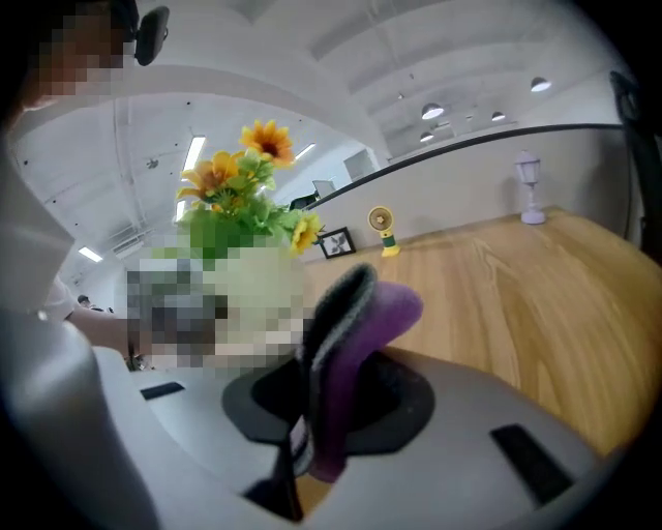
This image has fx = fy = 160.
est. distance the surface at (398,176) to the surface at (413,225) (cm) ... 17
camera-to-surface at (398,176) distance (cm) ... 45
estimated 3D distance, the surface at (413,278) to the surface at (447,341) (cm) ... 17
